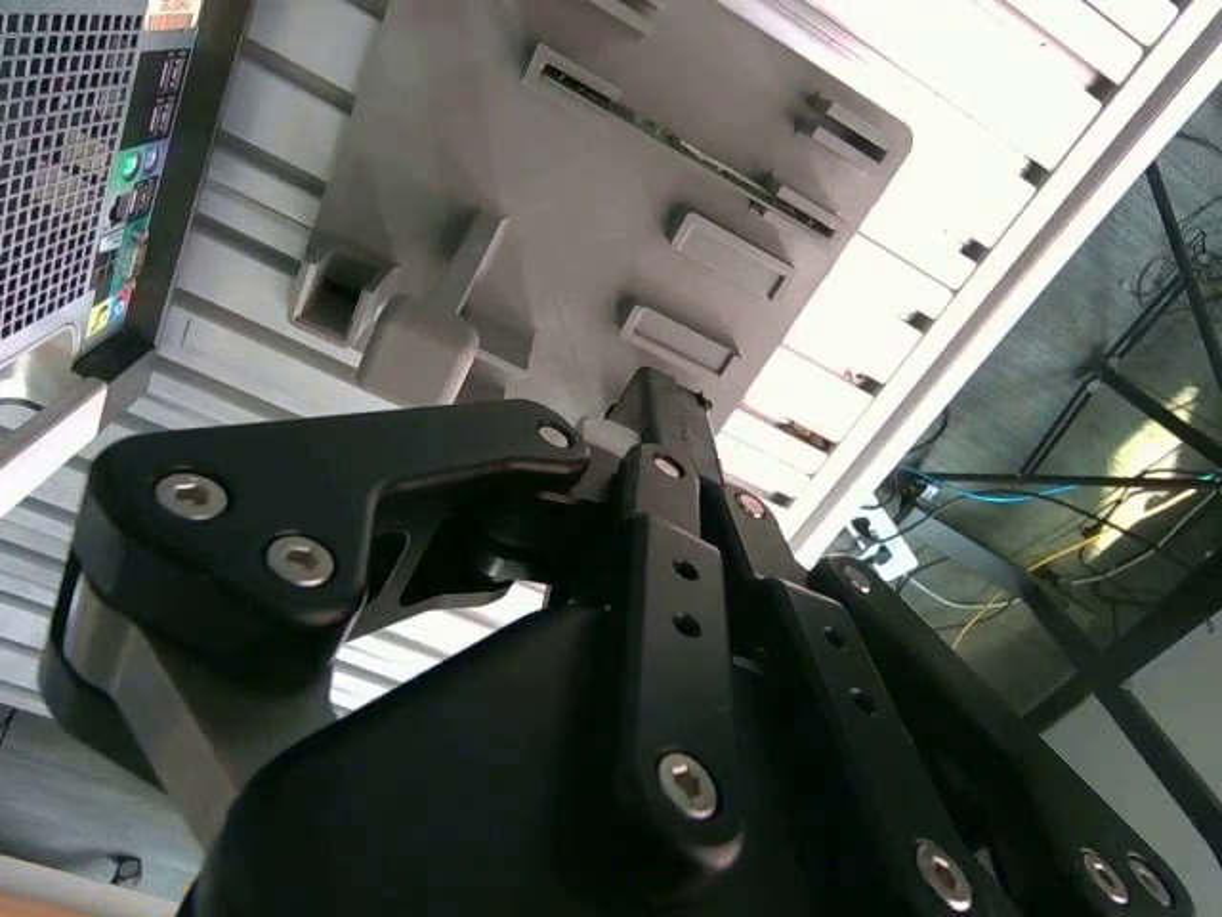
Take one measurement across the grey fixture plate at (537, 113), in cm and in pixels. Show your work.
True span ≈ 21.6 cm
Edge pixels: (374, 45), (794, 318)
Apparent span = √((794 − 374)² + (318 − 45)²) = 501 px
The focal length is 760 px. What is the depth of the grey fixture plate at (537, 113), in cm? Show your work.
Depth = focal length × true span / apparent span = 760 × 21.6 / 501 = 32.8 cm
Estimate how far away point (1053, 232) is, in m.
0.35
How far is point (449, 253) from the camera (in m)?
0.34
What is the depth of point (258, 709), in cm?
7.0
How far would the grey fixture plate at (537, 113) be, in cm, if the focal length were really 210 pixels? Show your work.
Depth = focal length × true span / apparent span = 210 × 21.6 / 501 = 9.1 cm
